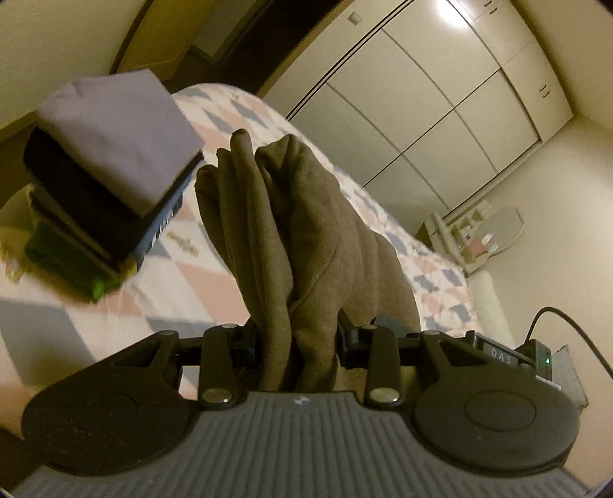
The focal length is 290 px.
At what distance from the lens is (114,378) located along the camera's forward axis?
0.060 meters

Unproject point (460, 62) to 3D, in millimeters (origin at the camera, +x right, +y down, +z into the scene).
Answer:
(1232, -1407, 1615)

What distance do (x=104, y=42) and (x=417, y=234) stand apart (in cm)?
278.0

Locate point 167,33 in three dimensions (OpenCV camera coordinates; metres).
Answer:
(-0.866, -1.377, 1.328)

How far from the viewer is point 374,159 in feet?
7.423

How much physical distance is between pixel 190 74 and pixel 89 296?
2.577m

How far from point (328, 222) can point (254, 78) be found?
345.0 centimetres

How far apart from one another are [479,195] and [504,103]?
3.000ft

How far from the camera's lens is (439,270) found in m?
1.477

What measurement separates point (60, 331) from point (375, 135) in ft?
7.533

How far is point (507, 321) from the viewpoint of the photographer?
1.515 meters

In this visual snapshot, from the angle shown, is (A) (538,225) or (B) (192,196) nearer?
(B) (192,196)

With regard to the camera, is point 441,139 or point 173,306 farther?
point 441,139

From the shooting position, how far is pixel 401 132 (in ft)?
6.825

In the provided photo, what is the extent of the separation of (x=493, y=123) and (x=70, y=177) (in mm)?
2686

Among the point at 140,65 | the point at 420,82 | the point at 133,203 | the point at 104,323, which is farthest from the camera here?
the point at 420,82

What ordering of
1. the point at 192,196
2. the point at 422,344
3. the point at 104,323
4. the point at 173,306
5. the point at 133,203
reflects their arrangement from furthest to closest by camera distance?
the point at 192,196
the point at 173,306
the point at 104,323
the point at 133,203
the point at 422,344

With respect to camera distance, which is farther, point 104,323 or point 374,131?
point 374,131

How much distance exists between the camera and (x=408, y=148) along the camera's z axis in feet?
7.092

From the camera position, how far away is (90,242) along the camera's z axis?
0.926 feet

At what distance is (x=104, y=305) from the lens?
1.169ft

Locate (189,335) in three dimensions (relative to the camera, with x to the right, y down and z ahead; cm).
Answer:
(-18.4, 15.0, 43.7)

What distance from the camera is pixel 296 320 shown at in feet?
0.350
